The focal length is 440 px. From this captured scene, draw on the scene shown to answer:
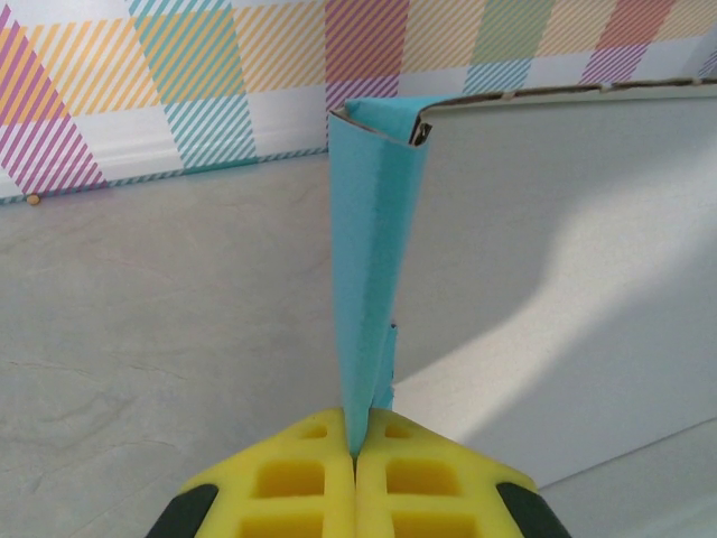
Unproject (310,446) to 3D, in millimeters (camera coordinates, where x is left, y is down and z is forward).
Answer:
(7, 30, 74)

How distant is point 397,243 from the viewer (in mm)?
61

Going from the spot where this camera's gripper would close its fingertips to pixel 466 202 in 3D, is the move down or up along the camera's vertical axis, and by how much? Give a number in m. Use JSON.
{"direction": "up", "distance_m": 0.050}

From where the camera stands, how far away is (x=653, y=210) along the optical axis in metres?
0.113

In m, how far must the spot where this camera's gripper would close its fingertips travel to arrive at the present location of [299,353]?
0.305

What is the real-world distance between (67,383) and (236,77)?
1.081 feet

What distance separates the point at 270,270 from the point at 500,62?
14.71 inches

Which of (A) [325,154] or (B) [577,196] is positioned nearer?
(B) [577,196]

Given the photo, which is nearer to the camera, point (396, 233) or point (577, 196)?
point (396, 233)

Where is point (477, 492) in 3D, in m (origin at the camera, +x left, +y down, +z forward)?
(-0.018, 0.031, 0.061)

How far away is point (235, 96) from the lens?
1.542ft

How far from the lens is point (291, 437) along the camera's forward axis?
7.8 centimetres

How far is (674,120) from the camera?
98 millimetres

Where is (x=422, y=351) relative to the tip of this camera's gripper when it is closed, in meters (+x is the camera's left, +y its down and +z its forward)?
(-0.018, -0.014, 0.022)

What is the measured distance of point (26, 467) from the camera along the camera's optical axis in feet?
1.082

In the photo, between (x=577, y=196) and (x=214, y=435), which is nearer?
(x=577, y=196)

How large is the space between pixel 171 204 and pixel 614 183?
0.461 meters

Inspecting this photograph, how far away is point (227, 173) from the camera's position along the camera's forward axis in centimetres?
51.6

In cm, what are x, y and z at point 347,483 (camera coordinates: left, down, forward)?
(0.1, 3.1, 6.4)

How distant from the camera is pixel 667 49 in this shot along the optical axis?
0.589 m

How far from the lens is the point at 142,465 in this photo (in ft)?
1.098

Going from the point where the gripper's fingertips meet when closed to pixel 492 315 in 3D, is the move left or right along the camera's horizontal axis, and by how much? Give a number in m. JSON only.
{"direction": "right", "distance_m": 0.036}

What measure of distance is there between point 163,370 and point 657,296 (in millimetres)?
362

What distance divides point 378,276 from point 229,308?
37.2cm

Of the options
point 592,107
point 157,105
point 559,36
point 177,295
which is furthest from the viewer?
point 559,36

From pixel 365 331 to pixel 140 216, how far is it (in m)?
0.468

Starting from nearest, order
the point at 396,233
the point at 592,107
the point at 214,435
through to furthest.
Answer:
the point at 396,233 < the point at 592,107 < the point at 214,435
